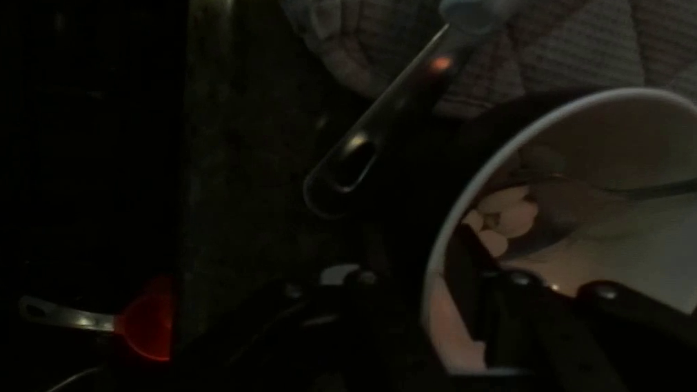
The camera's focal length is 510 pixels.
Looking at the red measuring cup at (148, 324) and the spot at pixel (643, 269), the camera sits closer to the spot at pixel (643, 269).
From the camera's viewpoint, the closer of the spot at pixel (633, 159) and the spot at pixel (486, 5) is the spot at pixel (486, 5).
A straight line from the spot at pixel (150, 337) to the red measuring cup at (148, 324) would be 0.9 cm long.
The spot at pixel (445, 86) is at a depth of 18.8 cm.
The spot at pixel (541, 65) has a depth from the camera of 20.3 cm.
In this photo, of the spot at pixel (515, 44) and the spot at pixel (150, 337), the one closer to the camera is the spot at pixel (515, 44).
